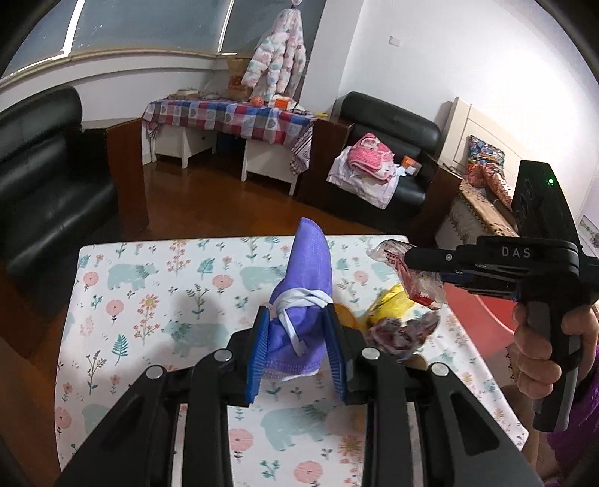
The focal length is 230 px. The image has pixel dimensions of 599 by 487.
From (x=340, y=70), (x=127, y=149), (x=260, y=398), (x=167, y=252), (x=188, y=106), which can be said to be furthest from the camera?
(x=340, y=70)

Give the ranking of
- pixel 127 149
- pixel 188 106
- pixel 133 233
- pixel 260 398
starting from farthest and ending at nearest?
1. pixel 188 106
2. pixel 133 233
3. pixel 127 149
4. pixel 260 398

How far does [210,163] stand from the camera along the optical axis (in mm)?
1670

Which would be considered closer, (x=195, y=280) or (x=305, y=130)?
(x=195, y=280)

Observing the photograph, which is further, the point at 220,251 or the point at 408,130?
the point at 408,130

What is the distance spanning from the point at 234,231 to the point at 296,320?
1064mm

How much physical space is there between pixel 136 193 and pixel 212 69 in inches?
69.13

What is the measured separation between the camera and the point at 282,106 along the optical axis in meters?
1.286

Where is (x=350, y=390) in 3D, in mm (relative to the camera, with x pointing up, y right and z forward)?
(-44, 17, 64)

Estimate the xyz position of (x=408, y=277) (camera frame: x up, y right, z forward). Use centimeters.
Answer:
(-1.8, 9.1, 17.4)

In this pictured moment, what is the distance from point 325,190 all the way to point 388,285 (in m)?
1.120

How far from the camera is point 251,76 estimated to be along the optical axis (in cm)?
114.5

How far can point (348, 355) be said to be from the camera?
7.9cm

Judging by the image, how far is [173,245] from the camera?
261 millimetres

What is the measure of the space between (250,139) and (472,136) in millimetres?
1703

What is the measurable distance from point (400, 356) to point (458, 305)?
225mm

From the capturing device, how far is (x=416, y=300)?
16.6 centimetres

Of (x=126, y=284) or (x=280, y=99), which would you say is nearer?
(x=126, y=284)

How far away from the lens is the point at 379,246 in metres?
0.202

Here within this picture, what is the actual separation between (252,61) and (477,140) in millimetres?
1744

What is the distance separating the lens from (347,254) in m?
0.337

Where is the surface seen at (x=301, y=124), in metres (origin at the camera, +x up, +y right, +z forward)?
(0.741, 0.024, 1.174)

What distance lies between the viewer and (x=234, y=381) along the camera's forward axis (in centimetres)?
6.7
